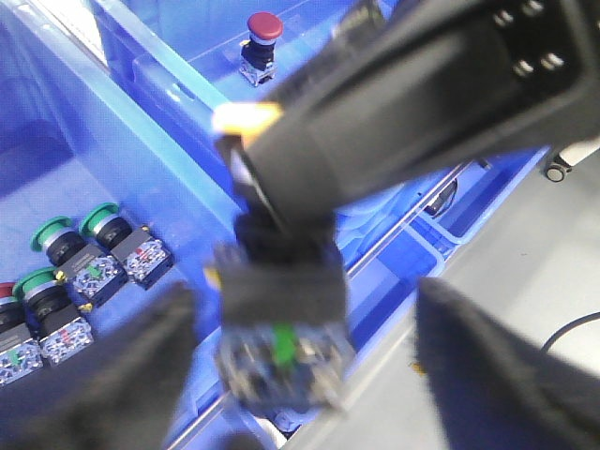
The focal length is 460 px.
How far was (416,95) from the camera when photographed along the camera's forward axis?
0.328 ft

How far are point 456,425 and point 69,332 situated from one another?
1.082ft

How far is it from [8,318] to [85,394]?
33.9 cm

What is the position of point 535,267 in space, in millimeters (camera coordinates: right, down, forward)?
(651, 176, 1284)

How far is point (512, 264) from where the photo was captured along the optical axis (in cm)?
128.4

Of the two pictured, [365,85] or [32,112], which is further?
[32,112]

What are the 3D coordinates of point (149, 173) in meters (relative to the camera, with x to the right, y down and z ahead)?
(-0.105, -0.021, 0.321)

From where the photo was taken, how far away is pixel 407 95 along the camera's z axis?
0.327 feet

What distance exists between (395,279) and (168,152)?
2.666 ft

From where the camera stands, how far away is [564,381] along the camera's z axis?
2.90 inches

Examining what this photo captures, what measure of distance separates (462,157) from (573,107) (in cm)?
2.4

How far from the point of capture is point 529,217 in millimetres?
1379

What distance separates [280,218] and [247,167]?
1.6 cm

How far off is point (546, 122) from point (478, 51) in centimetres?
2.1

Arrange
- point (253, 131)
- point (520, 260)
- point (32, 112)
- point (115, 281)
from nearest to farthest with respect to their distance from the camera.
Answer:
point (253, 131) → point (115, 281) → point (32, 112) → point (520, 260)

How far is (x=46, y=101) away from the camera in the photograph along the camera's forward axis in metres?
0.409

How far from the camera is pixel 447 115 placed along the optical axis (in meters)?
0.102

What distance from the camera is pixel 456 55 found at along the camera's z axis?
0.100 meters

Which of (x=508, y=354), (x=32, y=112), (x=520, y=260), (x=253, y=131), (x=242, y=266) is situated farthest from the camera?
(x=520, y=260)

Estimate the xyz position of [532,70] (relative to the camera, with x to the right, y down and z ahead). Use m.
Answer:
(0.051, -0.029, 0.102)

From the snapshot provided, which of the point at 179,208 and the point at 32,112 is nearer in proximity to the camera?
the point at 179,208

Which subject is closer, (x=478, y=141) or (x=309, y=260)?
(x=478, y=141)

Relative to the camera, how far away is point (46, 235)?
1.258ft
